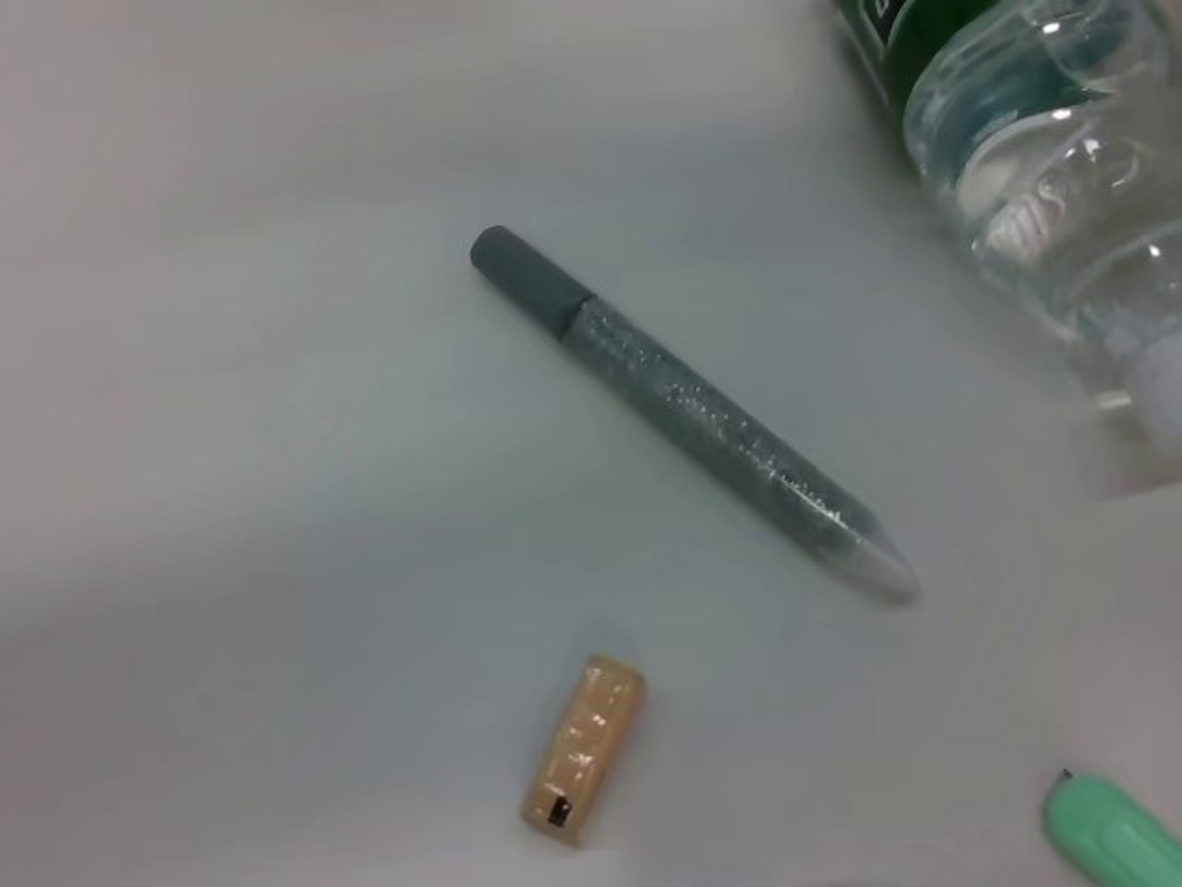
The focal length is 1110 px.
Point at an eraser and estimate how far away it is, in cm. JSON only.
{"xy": [610, 693], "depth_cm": 21.1}
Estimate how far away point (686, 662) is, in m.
0.234
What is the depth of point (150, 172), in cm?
29.6
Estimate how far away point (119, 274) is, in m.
0.281
